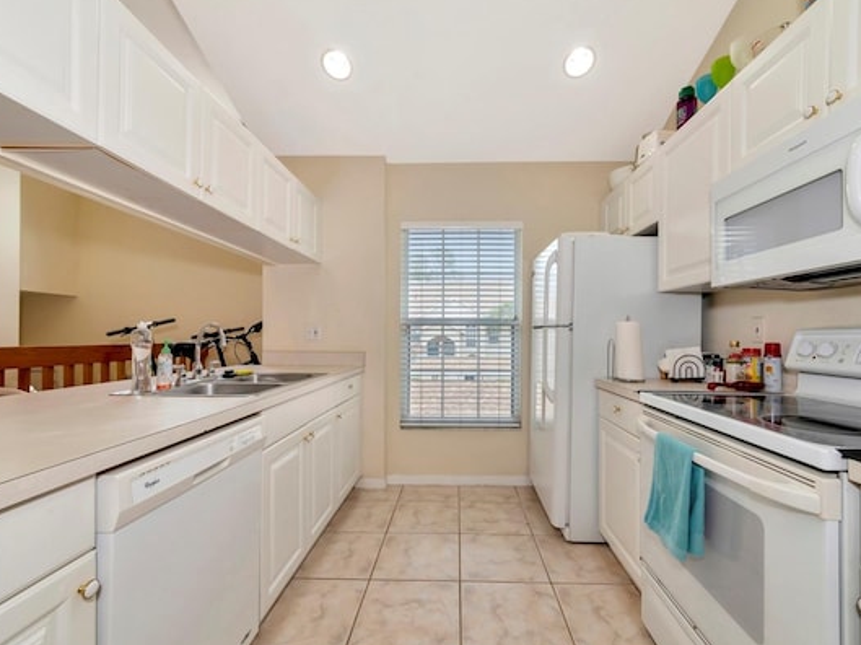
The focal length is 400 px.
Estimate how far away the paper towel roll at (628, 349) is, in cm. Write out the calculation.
Endpoints: (628, 317), (628, 382)
Physical size: about 33.0 cm
Size in the image = 382 - 317 = 65 px
Depth = focal length * physical size / size in the image = 400 * 33.0 / 65 = 203.1 cm
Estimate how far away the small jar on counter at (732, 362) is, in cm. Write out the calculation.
Endpoints: (732, 340), (734, 382)
Physical size: about 18.8 cm
Size in the image = sqrt((734 - 732)^2 + (382 - 340)^2) = 42 px
Depth = focal length * physical size / size in the image = 400 * 18.8 / 42 = 179.0 cm
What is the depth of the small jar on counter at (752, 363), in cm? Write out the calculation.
Endpoints: (751, 347), (753, 383)
Physical size: about 15.2 cm
Size in the image = sqrt((753 - 751)^2 + (383 - 347)^2) = 36 px
Depth = focal length * physical size / size in the image = 400 * 15.2 / 36 = 168.9 cm
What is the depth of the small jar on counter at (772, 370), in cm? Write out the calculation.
Endpoints: (773, 341), (772, 392)
Physical size: about 21.1 cm
Size in the image = sqrt((773 - 772)^2 + (392 - 341)^2) = 51 px
Depth = focal length * physical size / size in the image = 400 * 21.1 / 51 = 165.5 cm
